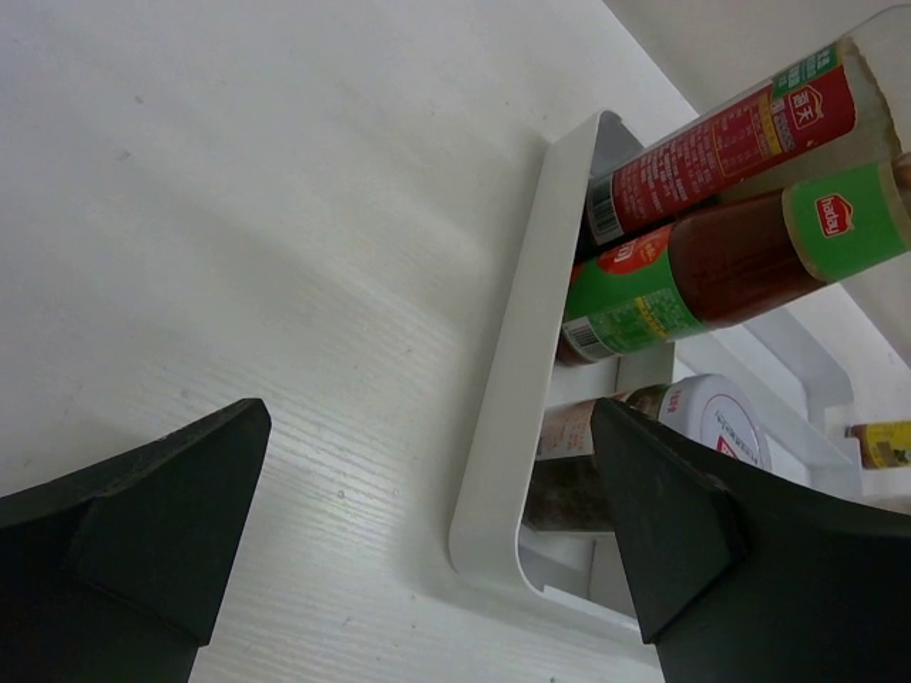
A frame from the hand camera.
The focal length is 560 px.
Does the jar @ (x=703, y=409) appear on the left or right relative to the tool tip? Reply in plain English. In the photo, the jar @ (x=703, y=409) is found to the right of the gripper.
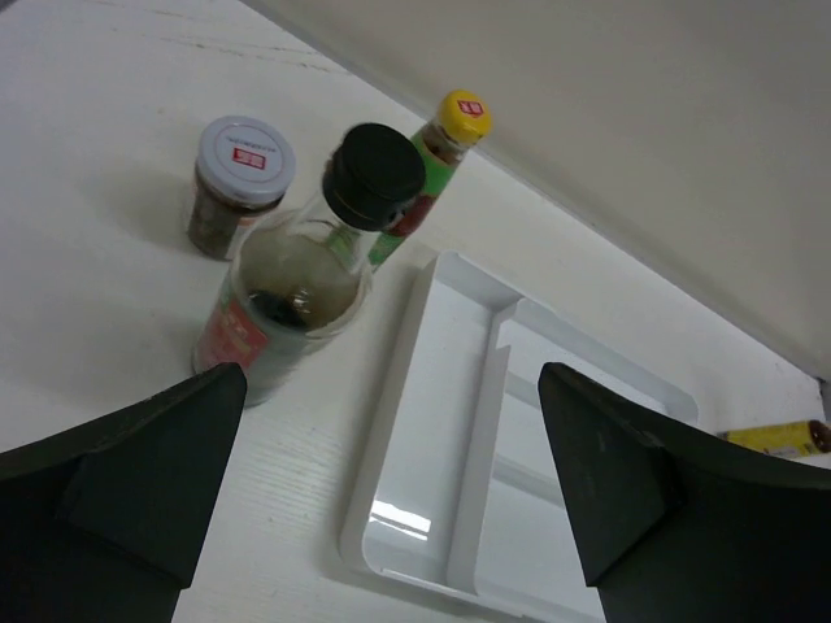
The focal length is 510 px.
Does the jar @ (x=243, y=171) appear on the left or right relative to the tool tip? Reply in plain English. In the photo, the jar @ (x=243, y=171) is found to the left of the gripper.
